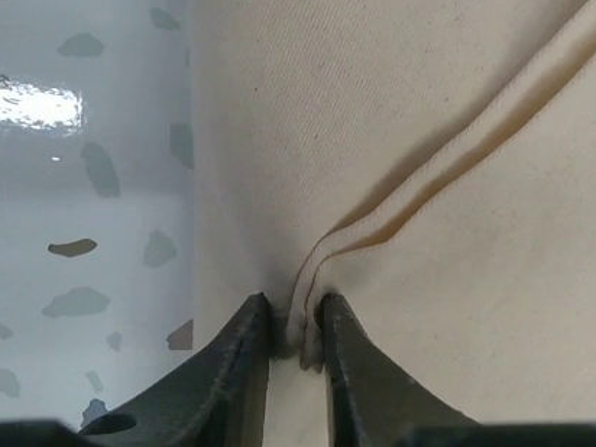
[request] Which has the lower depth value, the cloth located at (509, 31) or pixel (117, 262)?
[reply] the cloth located at (509, 31)
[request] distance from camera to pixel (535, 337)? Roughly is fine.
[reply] 21 cm
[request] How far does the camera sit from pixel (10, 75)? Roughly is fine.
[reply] 15 cm
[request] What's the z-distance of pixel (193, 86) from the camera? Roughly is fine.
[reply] 16 cm
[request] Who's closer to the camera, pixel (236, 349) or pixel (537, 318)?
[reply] pixel (236, 349)
